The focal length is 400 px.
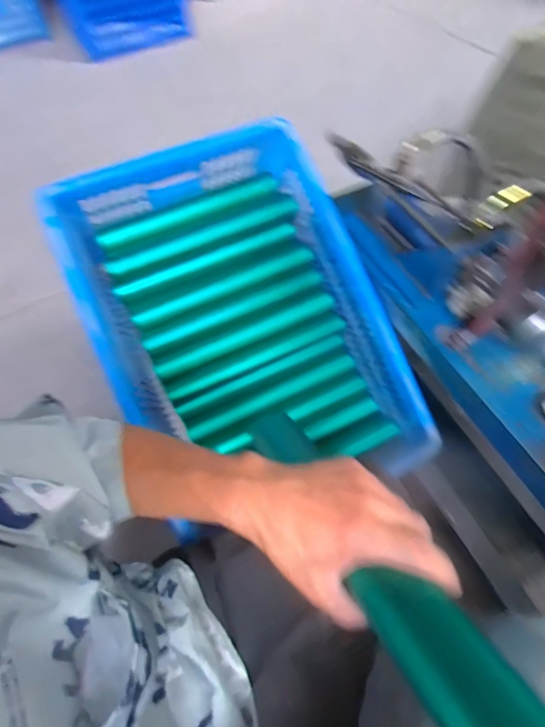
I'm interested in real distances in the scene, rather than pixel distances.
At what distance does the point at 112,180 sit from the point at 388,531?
672 mm

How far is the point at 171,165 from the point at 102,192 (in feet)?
0.423

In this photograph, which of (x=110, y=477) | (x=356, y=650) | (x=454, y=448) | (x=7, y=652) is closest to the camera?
(x=7, y=652)

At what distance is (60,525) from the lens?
26.2cm

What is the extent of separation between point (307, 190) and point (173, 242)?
0.272m

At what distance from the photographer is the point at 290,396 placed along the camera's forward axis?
819mm

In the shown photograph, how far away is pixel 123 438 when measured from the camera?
0.349 metres

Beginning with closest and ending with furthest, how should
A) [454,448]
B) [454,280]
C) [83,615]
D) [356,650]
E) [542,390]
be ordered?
[83,615] → [542,390] → [454,280] → [356,650] → [454,448]

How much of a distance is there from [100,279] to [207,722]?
2.249 feet

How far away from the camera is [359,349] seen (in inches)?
31.01

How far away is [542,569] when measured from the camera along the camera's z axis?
881mm

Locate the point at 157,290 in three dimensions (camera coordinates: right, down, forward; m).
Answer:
(-0.223, -0.141, 0.774)

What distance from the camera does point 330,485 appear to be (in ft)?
0.943

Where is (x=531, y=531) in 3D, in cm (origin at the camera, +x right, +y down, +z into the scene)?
(62.2, 40.4, 96.2)

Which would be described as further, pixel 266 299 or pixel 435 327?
pixel 266 299

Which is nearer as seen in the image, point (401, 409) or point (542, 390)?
point (542, 390)

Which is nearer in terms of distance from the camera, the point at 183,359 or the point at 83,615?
the point at 83,615

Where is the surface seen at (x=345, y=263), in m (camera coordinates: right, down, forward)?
(0.135, -0.183, 0.736)

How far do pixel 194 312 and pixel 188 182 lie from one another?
0.248 meters

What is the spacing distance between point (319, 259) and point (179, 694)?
70.2 cm

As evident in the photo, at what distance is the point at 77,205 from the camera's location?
70.7 centimetres

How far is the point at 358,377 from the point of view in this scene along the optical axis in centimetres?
83.8

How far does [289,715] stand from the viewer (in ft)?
2.363
